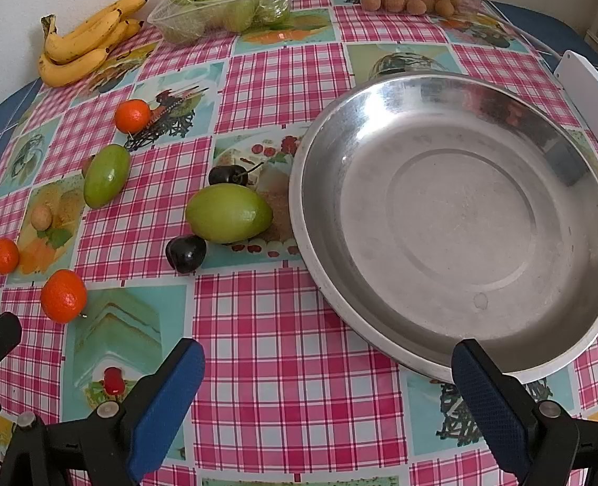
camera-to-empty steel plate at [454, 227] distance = 7.7 inches.
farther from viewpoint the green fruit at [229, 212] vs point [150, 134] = Point [150, 134].
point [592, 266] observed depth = 6.0 inches.
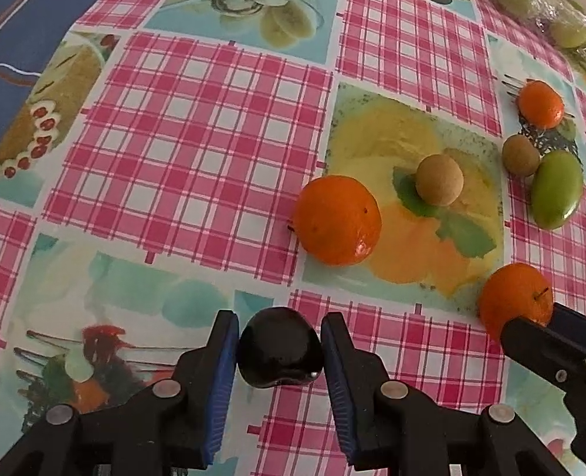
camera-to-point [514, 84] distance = 9.1 inches.
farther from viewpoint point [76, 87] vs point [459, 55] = Point [459, 55].
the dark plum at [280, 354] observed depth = 4.2 inches.
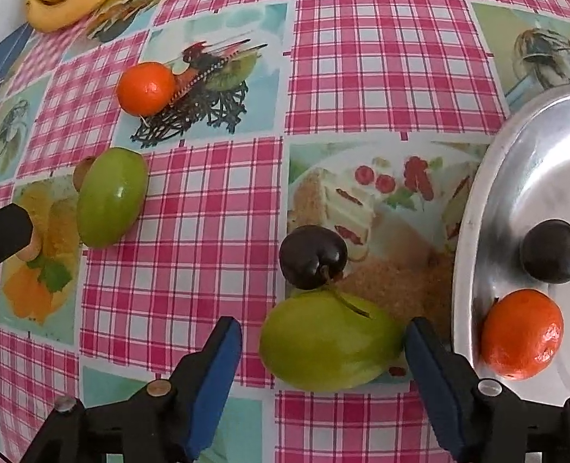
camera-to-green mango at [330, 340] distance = 4.2 inches.
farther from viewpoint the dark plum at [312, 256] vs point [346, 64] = Point [346, 64].
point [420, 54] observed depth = 6.5 inches.
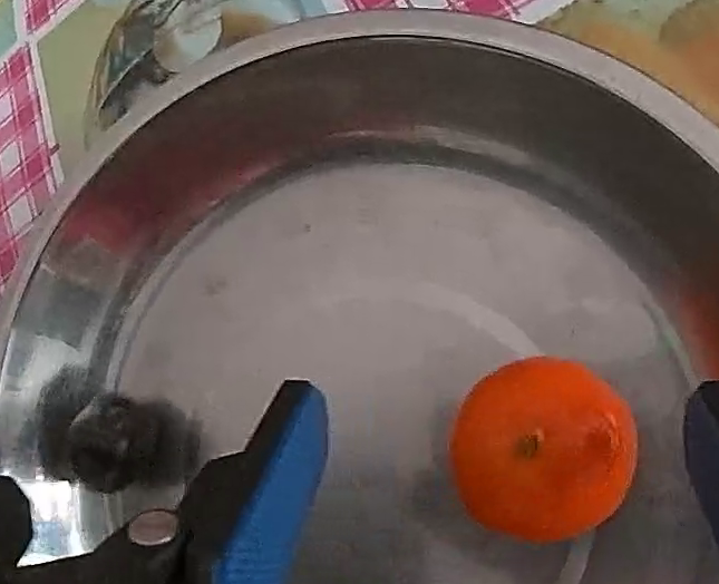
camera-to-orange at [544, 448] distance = 5.0 inches.
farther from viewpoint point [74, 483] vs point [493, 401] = Point [74, 483].
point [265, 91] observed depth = 7.0 inches.
